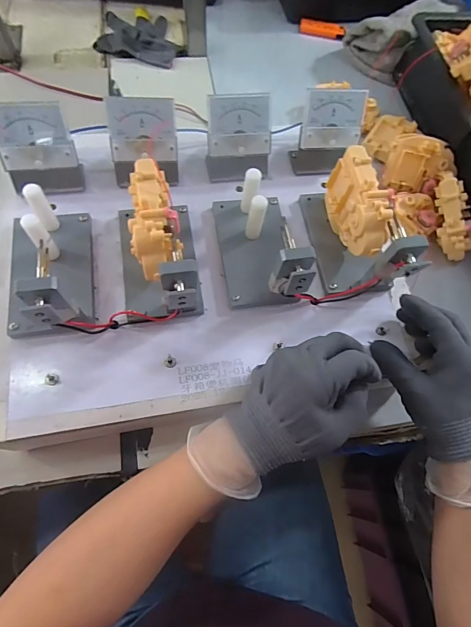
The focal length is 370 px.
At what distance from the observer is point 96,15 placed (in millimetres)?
633

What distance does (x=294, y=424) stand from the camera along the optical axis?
0.864 ft

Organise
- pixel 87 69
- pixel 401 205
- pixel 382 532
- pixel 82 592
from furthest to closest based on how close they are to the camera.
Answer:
pixel 382 532, pixel 87 69, pixel 401 205, pixel 82 592

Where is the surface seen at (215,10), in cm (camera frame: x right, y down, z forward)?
(-3.5, -54.1, 66.1)

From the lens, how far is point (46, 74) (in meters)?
0.576

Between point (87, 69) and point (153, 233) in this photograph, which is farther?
point (87, 69)

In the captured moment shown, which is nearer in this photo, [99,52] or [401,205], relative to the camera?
[401,205]

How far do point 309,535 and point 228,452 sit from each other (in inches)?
10.91

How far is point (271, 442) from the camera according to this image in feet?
0.882

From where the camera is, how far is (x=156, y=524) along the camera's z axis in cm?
24.8

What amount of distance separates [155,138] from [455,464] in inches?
15.49

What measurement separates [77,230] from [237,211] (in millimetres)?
159

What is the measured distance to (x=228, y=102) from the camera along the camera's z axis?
1.179 ft

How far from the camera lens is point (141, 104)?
344mm

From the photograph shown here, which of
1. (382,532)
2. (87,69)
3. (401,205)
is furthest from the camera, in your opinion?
(382,532)

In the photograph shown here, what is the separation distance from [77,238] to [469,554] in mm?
431

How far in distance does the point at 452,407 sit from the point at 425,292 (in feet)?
0.661

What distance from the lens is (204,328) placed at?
0.340 metres

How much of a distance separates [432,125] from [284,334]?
1.434 feet

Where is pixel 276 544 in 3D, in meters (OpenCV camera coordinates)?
(0.050, 0.280, 0.450)

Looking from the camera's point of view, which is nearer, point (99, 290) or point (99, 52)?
point (99, 290)

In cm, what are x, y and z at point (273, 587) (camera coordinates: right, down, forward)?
(4.5, 32.2, 43.6)

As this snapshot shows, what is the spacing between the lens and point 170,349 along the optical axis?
0.327 metres
